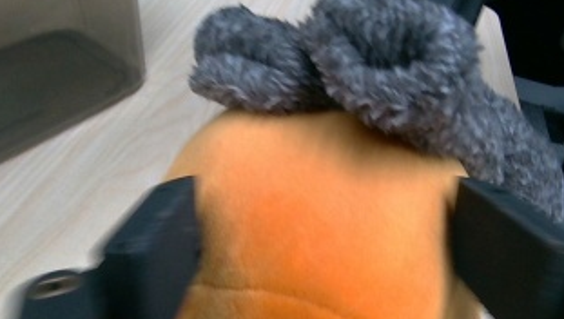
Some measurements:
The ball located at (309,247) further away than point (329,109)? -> no
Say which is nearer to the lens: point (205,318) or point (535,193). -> Point (205,318) sits closer.
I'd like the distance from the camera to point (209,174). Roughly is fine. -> Maybe 97 mm.
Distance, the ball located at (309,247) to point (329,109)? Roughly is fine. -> I get 49 mm.
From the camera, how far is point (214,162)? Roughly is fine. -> Its depth is about 99 mm.
